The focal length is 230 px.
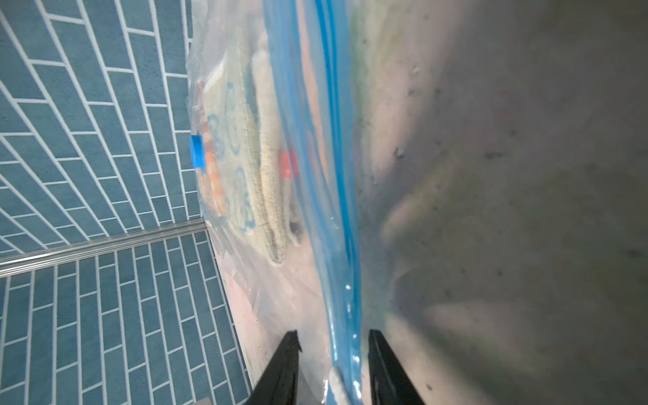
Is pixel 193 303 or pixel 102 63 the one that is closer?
pixel 102 63

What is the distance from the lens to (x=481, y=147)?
6.4 cm

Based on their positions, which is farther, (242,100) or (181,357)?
(181,357)

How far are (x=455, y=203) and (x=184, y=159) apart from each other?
0.665 meters

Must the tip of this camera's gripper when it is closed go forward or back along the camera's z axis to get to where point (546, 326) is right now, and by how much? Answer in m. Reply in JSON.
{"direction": "back", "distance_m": 0.036}

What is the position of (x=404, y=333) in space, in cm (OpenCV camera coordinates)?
(3.4, 5.2, 10.2)

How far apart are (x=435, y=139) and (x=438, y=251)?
3.6 centimetres

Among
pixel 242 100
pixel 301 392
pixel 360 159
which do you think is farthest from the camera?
pixel 301 392

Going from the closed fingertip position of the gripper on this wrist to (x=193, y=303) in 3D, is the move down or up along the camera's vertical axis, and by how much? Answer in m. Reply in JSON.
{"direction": "down", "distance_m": 0.215}

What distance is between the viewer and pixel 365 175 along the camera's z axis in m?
0.102

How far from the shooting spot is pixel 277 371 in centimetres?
7.1

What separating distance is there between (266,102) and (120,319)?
30.89 inches

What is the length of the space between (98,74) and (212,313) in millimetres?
601

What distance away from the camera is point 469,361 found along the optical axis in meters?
0.078

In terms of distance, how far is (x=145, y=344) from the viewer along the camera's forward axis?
607mm

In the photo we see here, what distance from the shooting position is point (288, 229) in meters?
0.165

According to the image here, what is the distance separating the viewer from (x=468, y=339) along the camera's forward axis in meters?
0.077

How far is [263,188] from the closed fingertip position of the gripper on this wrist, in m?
0.103

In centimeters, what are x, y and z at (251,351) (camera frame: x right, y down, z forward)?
(-16.6, 28.6, 49.6)

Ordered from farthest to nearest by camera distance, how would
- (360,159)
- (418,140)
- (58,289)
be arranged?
(58,289) → (360,159) → (418,140)

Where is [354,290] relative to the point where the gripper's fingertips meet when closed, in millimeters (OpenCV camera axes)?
(14, -11, 27)

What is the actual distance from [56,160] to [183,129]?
22.9cm

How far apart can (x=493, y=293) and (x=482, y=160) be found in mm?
37

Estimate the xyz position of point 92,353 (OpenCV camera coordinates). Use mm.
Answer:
(-579, 330, 561)

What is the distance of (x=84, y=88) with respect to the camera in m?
0.382

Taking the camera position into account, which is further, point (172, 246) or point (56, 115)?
point (172, 246)

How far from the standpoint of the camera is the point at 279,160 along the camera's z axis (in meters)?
0.140
